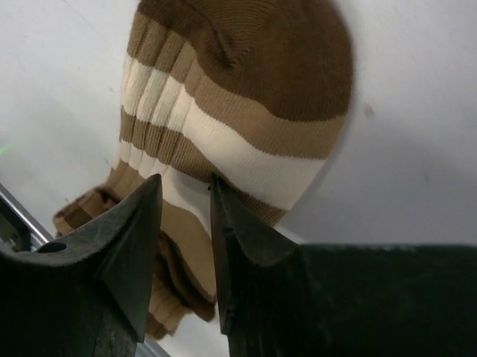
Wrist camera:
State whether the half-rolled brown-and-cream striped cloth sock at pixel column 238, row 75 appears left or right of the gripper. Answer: Right, judging by the image.
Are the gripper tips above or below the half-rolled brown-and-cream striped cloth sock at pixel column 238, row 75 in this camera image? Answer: The gripper tips appear below the half-rolled brown-and-cream striped cloth sock at pixel column 238, row 75 in the camera image.
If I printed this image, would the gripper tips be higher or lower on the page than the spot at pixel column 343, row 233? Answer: In the image, the gripper tips appear higher than the spot at pixel column 343, row 233.
